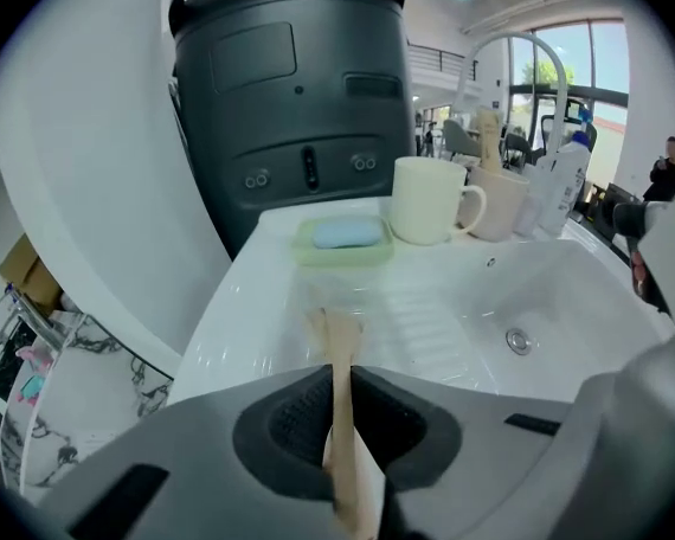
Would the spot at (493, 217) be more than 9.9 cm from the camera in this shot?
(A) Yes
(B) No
A
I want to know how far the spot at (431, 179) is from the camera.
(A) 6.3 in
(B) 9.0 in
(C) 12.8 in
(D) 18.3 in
A
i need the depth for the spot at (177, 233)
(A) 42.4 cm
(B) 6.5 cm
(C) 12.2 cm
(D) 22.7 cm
D
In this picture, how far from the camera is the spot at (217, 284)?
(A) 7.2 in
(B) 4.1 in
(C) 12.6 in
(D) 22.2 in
C
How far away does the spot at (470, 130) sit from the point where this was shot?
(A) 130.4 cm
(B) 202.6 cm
A
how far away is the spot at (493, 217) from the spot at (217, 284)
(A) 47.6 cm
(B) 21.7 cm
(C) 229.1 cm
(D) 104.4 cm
A
